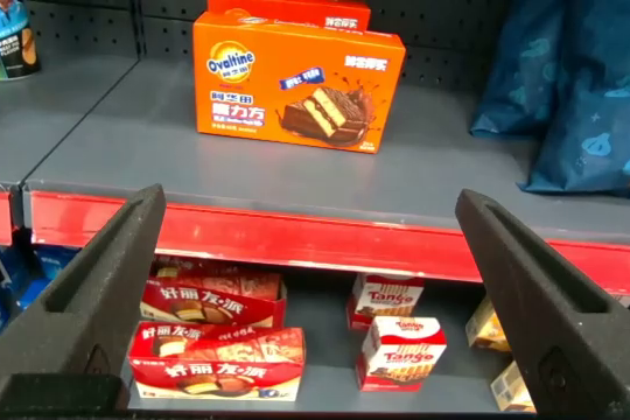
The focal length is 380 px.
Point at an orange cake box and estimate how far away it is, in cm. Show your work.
Position in the image: (296, 79)
Endpoints: (195, 69), (393, 93)
Apparent size = sqrt((393 - 195)^2 + (93 - 69)^2) = 199 px
Actual size ≈ 17.6 cm
Depth = focal length * actual size / apparent size = 380 * 17.6 / 199 = 33.6 cm
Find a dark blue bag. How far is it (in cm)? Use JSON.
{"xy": [517, 103], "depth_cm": 41.2}
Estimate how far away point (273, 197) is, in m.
0.304
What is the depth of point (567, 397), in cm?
7.5
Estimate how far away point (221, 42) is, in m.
0.319
